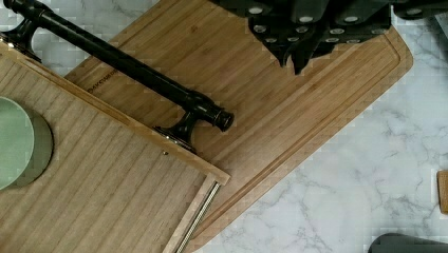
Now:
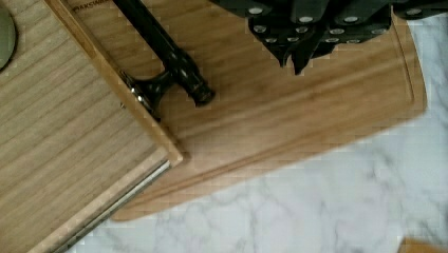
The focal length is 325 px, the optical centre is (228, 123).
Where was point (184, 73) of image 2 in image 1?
[202, 108]
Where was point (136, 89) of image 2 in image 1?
[170, 135]
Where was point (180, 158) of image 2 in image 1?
[227, 176]
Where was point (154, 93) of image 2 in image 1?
[185, 133]
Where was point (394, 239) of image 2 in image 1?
[430, 177]
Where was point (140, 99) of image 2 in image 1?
[176, 142]
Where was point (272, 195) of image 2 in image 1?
[311, 181]
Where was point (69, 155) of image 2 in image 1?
[130, 212]
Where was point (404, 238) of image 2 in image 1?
[437, 173]
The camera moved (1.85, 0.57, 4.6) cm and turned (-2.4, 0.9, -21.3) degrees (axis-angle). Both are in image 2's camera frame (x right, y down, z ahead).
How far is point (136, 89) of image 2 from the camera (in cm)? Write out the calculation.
Match in image 1: (170, 135)
Lens distortion: small
Corrected for the turn = (170, 135) rotated by (2.4, -0.9, 21.3) degrees = (167, 99)
Parallax in x = 167 − 136 = 31 px
Pixels from centre = 167 − 228 = -61 px
Depth = (focal length × move right − pixels from centre × move ahead) ÷ parallax = (325 × 1.85 − (-61) × 4.6) ÷ 31 = (601.25 − (-280.6)) ÷ 31 = 881.85 ÷ 31 = 28.4 cm
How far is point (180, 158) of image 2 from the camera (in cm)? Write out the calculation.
Match in image 1: (227, 176)
Lens distortion: small
Corrected for the turn = (227, 176) rotated by (2.4, -0.9, 21.3) degrees = (205, 158)
Parallax in x = 205 − 180 = 25 px
Pixels from centre = 205 − 228 = -23 px
Depth = (focal length × move right − pixels from centre × move ahead) ÷ parallax = (325 × 1.85 − (-23) × 4.6) ÷ 25 = (601.25 − (-105.8)) ÷ 25 = 707.05 ÷ 25 = 28.3 cm
